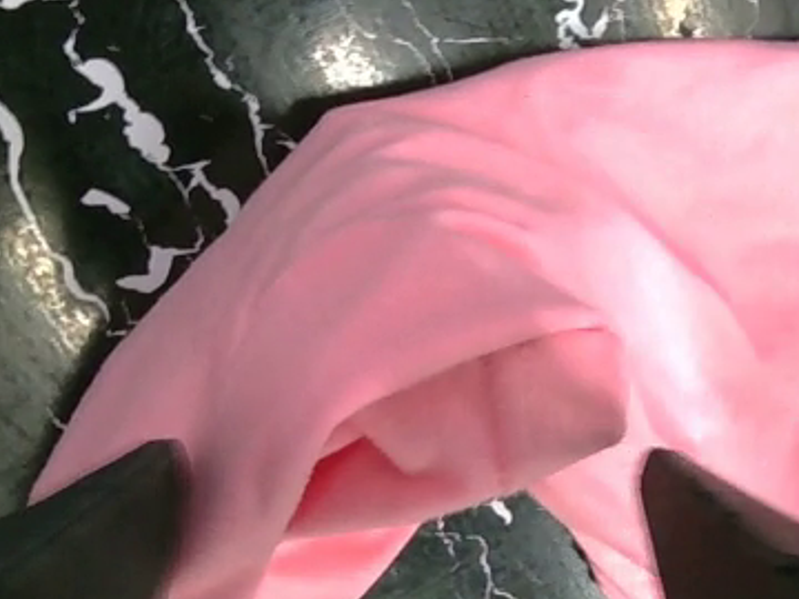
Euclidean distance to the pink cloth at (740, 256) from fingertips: 0.151 metres
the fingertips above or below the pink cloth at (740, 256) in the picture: below
